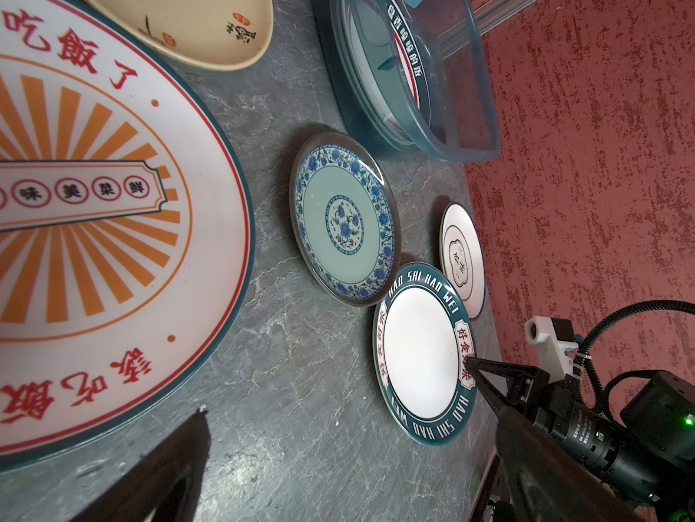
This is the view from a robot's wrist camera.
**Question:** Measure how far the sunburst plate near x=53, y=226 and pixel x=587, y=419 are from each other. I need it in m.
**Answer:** Best guess: 0.446 m.

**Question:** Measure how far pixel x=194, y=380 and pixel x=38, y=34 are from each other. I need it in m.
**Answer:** Best guess: 0.170 m.

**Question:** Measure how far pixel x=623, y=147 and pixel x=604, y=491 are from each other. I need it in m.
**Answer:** Best guess: 0.654 m.

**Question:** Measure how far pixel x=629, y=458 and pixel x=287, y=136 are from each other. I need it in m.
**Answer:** Best guess: 0.429 m.

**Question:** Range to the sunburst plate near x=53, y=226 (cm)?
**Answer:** It's roughly 13.1 cm from the lens.

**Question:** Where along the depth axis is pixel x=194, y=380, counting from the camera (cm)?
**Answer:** Around 16.9 cm.

